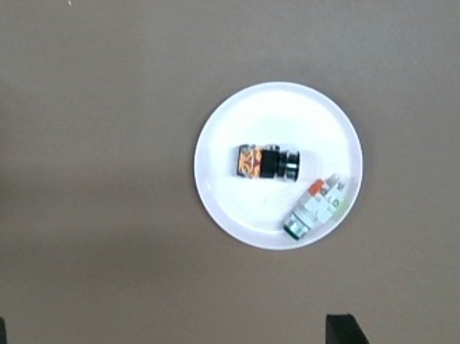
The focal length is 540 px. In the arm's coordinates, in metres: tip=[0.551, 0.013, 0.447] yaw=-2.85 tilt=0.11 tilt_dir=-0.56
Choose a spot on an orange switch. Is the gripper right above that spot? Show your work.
Orange switch: at (263, 162)
Where the gripper would land: (216, 167)
Gap right in the picture ≈ 0.052 m
Gap up in the picture ≈ 0.006 m
Picture right, in the arm's axes = (cos(yaw), sin(yaw)) = (cos(-2.85), sin(-2.85)) = (-0.958, -0.287)
Picture up, in the arm's axes = (-sin(yaw), cos(yaw)) = (0.287, -0.958)
Move = gap right × picture right + gap up × picture up = 0.052 × (-0.958, -0.287) + 0.006 × (0.287, -0.958) = (-0.048, -0.021) m
Goal = tip + move = (0.551, 0.013) + (-0.048, -0.021) = (0.503, -0.008) m
Distance to move = √((-0.048)² + (-0.021)²) = 0.052 m
Lined up (within 0.02 m)? 0.052 ≥ 0.02, so no
